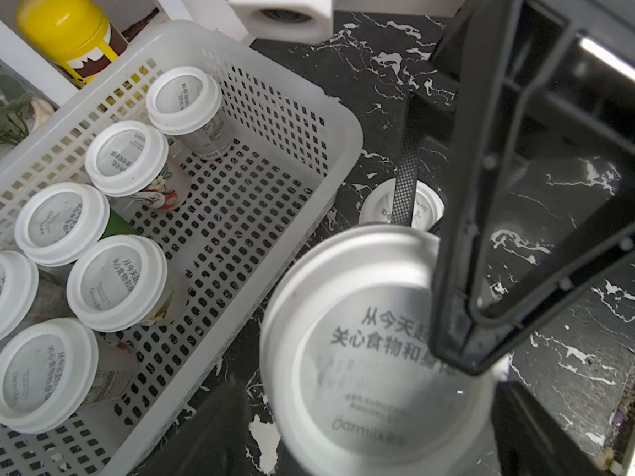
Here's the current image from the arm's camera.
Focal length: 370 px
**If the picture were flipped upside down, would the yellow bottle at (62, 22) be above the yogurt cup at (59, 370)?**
no

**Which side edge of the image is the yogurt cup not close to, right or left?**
right

